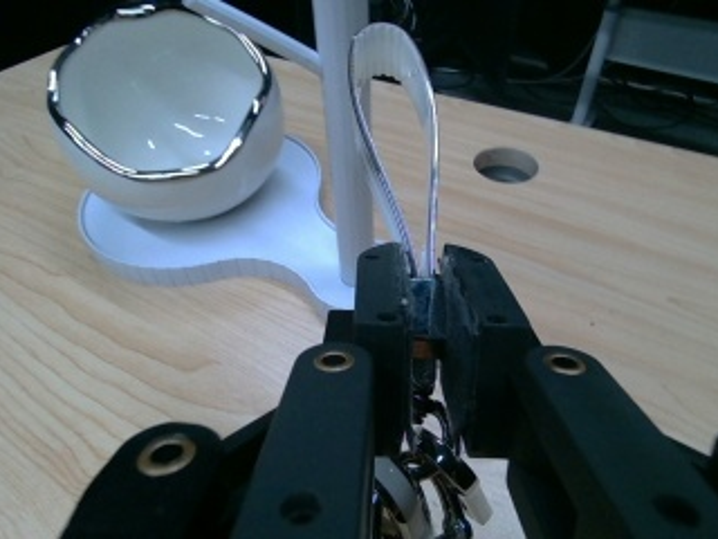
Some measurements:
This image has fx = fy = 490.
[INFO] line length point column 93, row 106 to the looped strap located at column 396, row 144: 8.6 inches
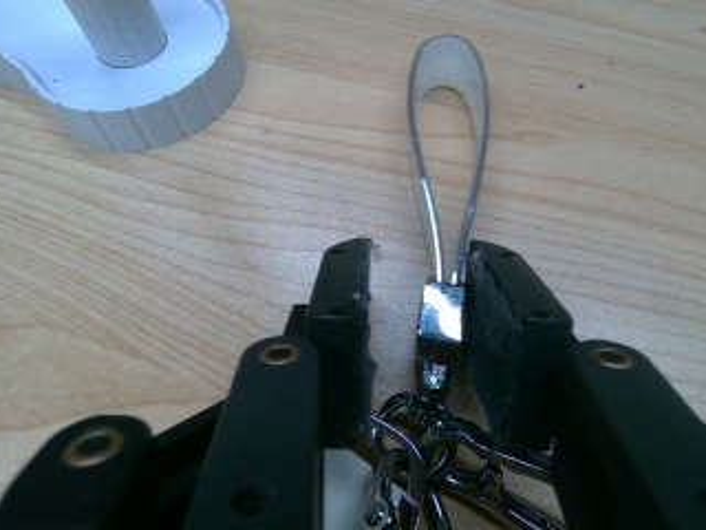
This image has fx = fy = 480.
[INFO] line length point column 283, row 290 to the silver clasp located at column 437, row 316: 1.8 inches
